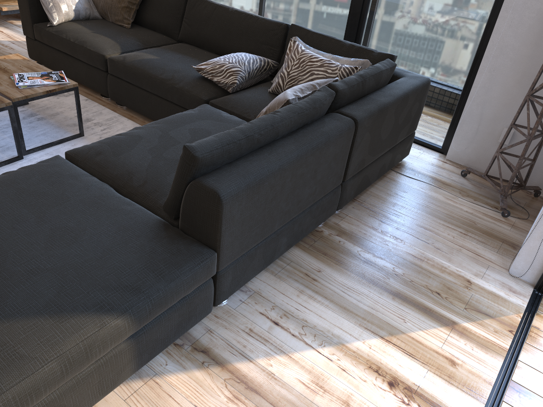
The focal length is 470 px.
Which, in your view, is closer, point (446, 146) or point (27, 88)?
point (27, 88)

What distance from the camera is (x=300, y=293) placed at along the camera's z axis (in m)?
2.08

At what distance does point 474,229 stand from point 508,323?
710mm

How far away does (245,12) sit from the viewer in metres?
3.38

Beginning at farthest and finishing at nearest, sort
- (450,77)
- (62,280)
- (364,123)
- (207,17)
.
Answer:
(207,17)
(450,77)
(364,123)
(62,280)

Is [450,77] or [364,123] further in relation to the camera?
[450,77]

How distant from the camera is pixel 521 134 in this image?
2993mm

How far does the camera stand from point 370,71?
2.53 m

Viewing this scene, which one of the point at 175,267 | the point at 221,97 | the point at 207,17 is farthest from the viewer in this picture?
the point at 207,17

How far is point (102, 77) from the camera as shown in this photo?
11.1 feet

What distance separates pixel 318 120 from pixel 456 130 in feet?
4.84

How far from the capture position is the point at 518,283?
2.31m

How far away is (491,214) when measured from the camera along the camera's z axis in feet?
9.20

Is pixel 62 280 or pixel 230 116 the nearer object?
pixel 62 280

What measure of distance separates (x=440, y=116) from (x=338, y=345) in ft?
6.98

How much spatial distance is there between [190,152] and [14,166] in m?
1.53

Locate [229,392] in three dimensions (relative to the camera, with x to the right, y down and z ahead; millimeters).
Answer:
(-147, 634, 1639)

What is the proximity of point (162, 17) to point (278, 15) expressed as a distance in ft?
3.04

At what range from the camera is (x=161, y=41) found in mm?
3683

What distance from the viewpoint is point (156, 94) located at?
3.10 m

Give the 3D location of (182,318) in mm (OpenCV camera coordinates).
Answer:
(-323, 393, 1709)

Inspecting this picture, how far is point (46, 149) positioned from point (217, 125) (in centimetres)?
111

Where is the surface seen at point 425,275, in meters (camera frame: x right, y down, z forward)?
(0.74, 0.31, 2.27)
